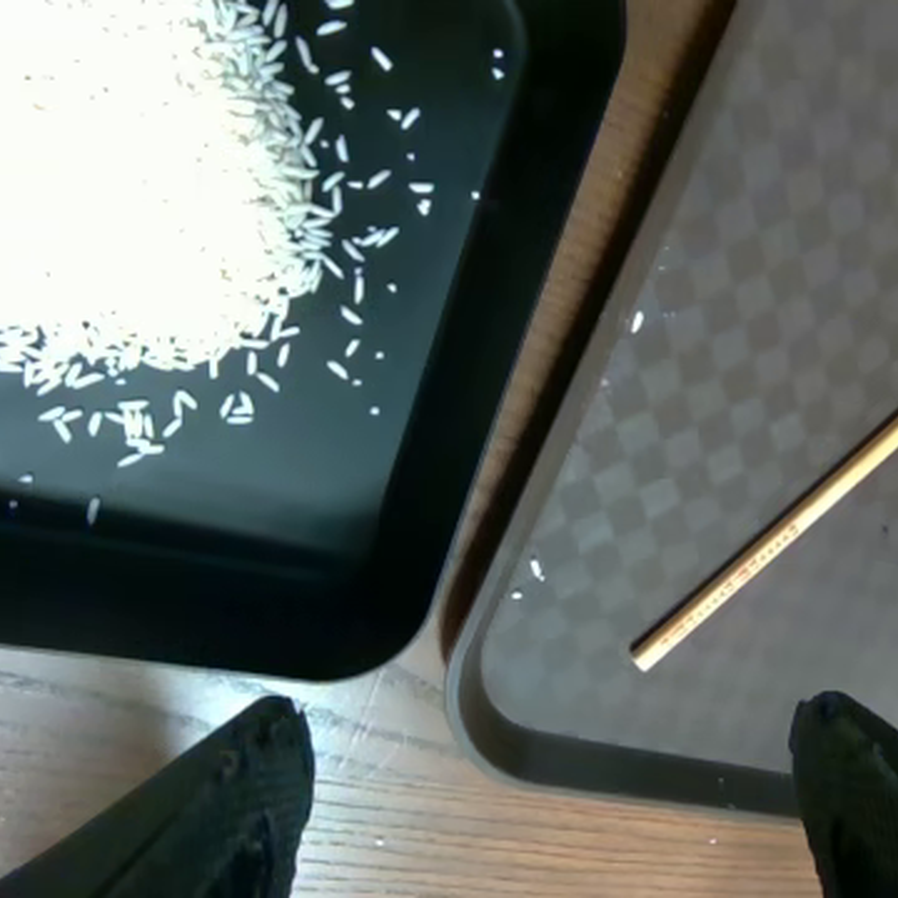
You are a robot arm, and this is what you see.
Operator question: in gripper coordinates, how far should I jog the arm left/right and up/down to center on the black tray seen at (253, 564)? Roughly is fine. In the tool frame, pointing the fingers straight at the black tray seen at (253, 564) calls for a shift of 83 millimeters to the left and 59 millimeters down.
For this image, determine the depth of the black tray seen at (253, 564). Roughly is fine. The black tray seen at (253, 564) sits about 231 millimeters away.
